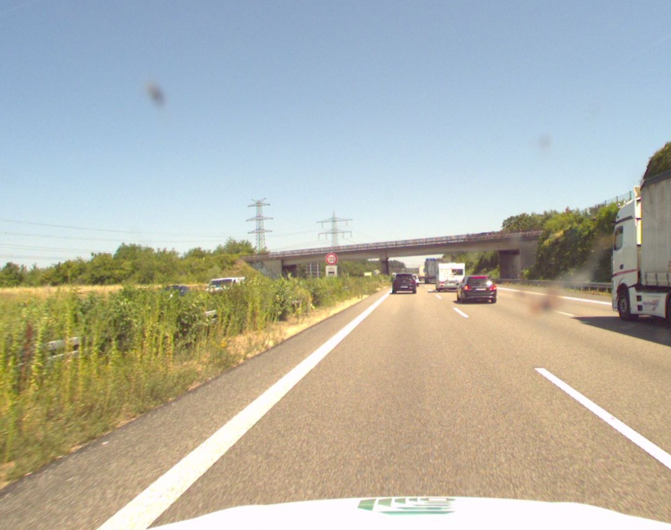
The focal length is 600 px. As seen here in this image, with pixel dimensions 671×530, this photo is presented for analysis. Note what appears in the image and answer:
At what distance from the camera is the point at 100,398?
7.18 meters

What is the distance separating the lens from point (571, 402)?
6.72m

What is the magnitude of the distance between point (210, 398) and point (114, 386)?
44.2 inches

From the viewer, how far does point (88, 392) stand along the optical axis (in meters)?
7.13

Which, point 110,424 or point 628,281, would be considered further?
point 628,281

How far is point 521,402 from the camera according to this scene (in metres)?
6.85

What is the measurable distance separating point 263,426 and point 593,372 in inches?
208

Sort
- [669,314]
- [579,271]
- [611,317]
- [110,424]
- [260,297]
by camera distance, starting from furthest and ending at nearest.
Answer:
[579,271], [611,317], [260,297], [669,314], [110,424]

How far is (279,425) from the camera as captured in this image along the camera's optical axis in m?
6.19

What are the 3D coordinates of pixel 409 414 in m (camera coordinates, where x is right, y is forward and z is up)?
(0.84, 6.43, -1.60)

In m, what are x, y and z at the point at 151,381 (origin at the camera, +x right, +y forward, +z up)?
(-2.21, 7.67, -1.42)

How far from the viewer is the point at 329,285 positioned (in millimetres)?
34862

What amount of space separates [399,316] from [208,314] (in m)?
9.78

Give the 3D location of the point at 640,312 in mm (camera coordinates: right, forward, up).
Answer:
(8909, 16518, -1358)

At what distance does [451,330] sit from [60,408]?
11.2 m

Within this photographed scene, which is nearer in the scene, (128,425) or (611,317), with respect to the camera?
(128,425)

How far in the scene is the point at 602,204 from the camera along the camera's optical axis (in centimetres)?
5902

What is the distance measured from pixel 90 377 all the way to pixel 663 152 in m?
54.8

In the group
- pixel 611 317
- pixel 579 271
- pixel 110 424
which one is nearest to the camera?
pixel 110 424

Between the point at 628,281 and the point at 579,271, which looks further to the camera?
the point at 579,271

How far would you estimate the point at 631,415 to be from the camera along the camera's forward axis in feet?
19.7

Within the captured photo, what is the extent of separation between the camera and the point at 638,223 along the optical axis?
16663 millimetres

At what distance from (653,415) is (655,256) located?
11273 millimetres
